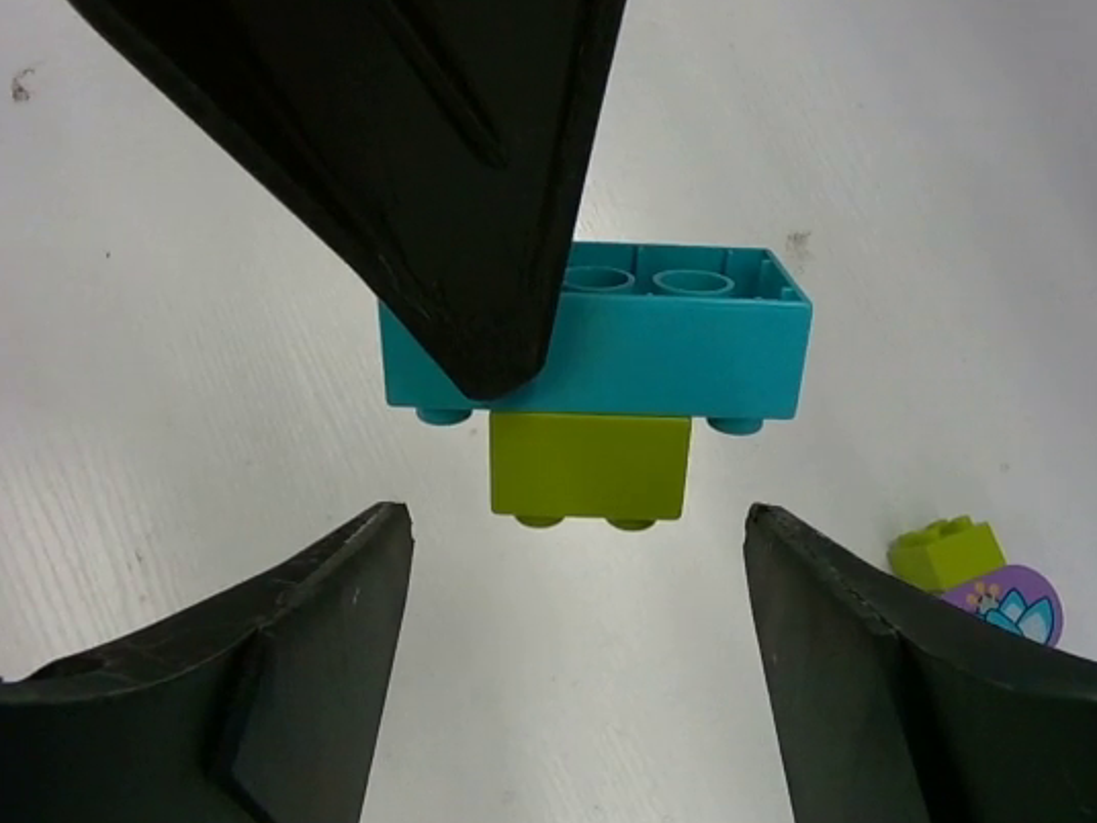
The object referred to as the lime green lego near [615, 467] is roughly 1.2 inches long.
